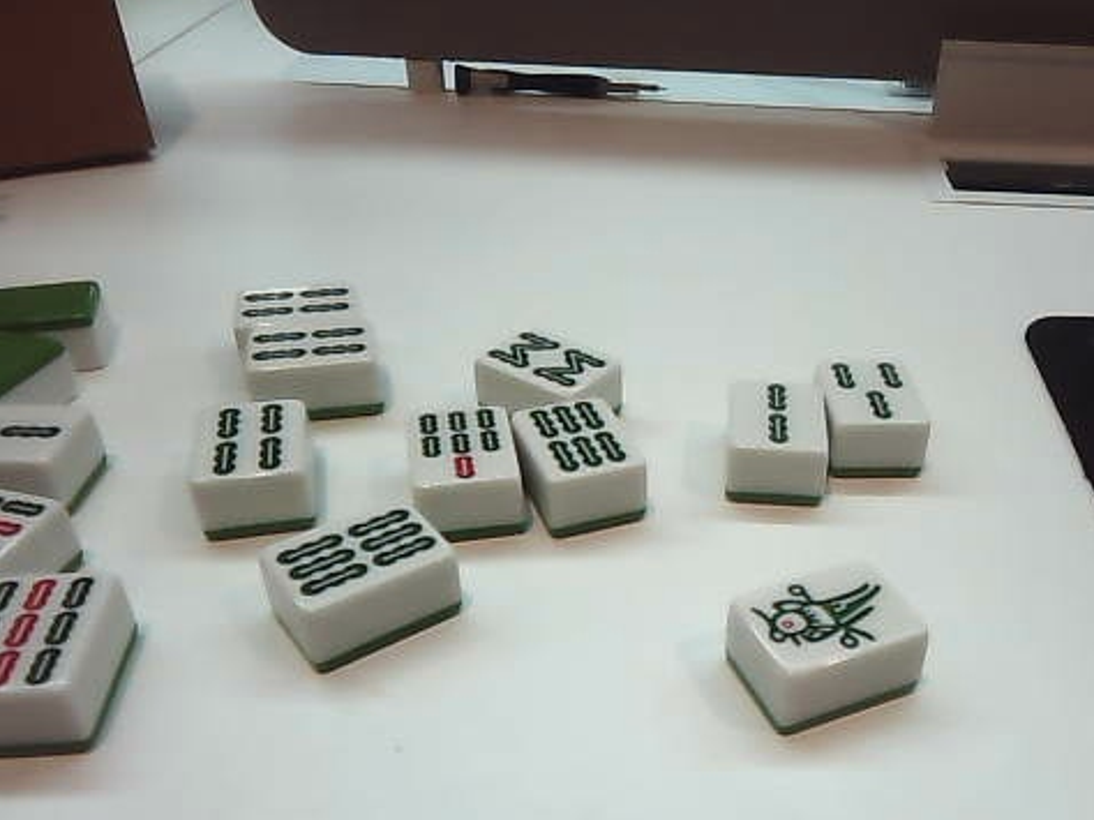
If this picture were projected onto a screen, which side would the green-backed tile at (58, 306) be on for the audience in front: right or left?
Left

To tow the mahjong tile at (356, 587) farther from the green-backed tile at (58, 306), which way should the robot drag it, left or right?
Right

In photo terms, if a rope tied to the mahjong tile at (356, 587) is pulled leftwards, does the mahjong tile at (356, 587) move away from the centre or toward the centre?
Away from the centre

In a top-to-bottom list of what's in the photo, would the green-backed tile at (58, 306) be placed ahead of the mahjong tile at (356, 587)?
Yes

